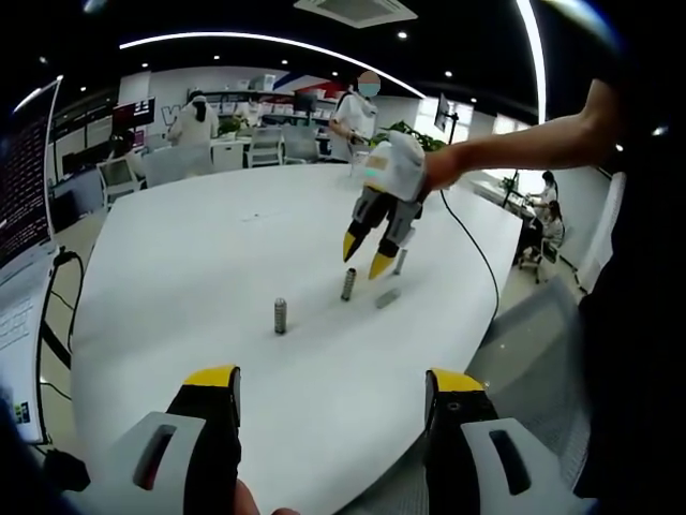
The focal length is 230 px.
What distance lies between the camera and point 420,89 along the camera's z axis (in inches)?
172.41

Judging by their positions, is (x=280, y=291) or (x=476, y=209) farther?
(x=476, y=209)

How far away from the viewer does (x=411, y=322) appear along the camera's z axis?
342mm

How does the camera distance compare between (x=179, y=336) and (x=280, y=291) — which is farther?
(x=280, y=291)

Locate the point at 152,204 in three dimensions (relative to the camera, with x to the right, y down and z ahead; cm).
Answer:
(-64.8, -22.2, 57.9)

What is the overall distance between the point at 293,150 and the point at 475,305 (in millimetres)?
2270

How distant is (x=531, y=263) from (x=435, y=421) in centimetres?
369.1

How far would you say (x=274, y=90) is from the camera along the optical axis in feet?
14.14

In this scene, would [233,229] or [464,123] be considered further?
[464,123]

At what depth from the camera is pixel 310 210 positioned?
0.65 meters

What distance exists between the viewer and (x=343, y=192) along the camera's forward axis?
854 millimetres

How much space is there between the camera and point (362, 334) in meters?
0.31

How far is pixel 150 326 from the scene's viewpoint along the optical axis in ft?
0.79

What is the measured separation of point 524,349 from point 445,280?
0.761 feet

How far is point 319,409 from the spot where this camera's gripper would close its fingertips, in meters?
0.14

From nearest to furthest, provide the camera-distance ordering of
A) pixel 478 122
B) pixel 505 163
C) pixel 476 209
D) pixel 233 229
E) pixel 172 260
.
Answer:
pixel 505 163 < pixel 172 260 < pixel 233 229 < pixel 476 209 < pixel 478 122

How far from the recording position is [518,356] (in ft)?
0.90

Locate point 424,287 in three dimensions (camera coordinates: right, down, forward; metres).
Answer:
(0.173, 0.038, 0.424)

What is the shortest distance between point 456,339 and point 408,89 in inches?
253.02

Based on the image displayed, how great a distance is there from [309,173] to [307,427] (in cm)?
109.4

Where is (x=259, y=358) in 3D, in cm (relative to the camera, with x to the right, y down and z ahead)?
(-9.5, 11.2, 25.2)

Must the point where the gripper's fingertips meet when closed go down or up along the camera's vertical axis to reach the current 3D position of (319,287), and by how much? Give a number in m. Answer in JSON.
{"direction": "up", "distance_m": 0.026}

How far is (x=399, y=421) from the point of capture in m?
0.21

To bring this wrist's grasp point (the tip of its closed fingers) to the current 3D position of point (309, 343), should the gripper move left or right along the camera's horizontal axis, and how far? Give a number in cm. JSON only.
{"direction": "left", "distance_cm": 4.0}

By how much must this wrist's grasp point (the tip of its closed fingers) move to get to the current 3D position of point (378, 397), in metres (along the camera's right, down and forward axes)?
(0.045, 0.094, 0.117)

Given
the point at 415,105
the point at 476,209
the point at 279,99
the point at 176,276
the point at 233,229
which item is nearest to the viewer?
the point at 176,276

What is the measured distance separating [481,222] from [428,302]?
0.80 m
